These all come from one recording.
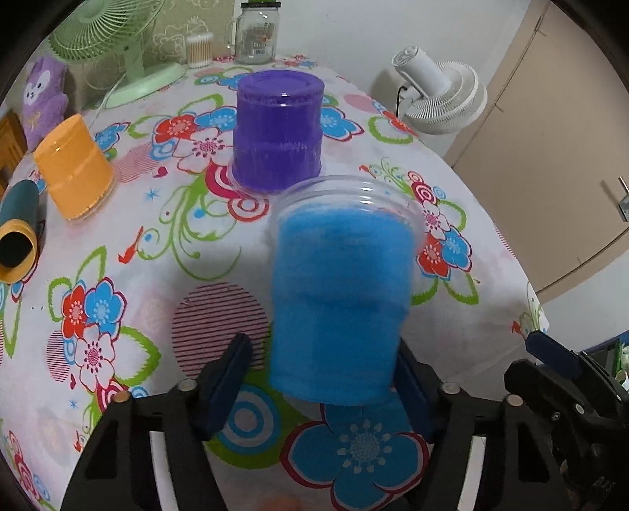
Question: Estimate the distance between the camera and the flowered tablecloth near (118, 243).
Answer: Roughly 13.2 cm.

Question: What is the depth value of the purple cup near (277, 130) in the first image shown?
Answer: Roughly 12.1 cm.

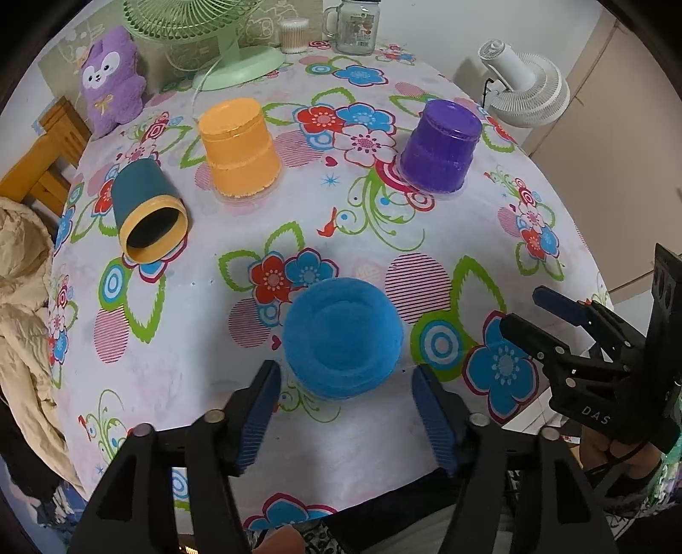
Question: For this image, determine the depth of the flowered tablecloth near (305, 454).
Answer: Roughly 16.5 cm.

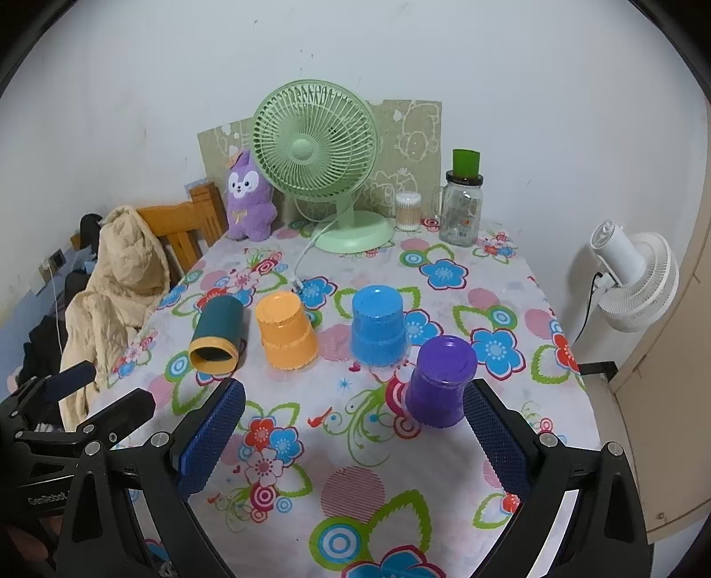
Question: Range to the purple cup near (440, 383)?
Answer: Roughly 20.7 cm.

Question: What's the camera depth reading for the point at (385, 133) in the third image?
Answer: Roughly 51.2 cm.

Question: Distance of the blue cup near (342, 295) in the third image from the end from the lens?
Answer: Roughly 8.7 cm.

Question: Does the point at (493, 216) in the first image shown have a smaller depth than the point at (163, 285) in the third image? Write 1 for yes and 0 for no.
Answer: 0

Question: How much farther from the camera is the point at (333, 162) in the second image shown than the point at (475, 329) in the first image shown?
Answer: 9.0 cm.

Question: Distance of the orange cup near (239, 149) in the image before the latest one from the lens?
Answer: Roughly 16.8 cm.

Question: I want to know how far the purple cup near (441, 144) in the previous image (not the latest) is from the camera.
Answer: Roughly 17.9 cm.

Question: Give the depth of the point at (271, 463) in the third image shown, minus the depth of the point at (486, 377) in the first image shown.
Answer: 9.9 cm.

